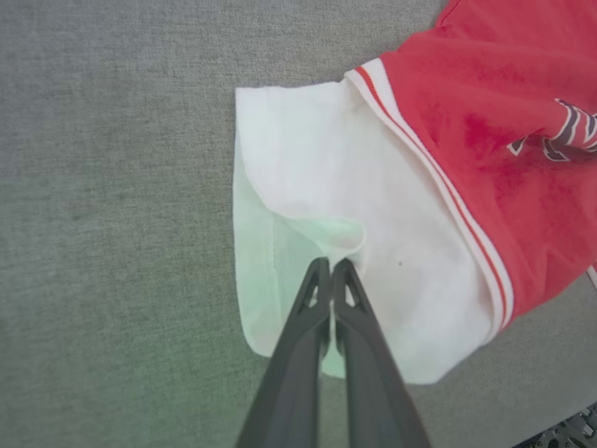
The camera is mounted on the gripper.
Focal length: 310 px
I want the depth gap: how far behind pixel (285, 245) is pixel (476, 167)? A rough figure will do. 0.02 metres
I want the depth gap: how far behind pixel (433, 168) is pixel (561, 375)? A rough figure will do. 0.05 metres
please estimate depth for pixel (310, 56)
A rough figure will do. 0.15 metres
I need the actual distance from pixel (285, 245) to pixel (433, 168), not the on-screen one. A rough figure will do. 0.07 metres
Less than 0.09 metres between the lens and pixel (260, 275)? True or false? False
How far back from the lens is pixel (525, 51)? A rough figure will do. 0.16 metres
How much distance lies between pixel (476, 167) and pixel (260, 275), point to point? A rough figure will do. 0.13 metres
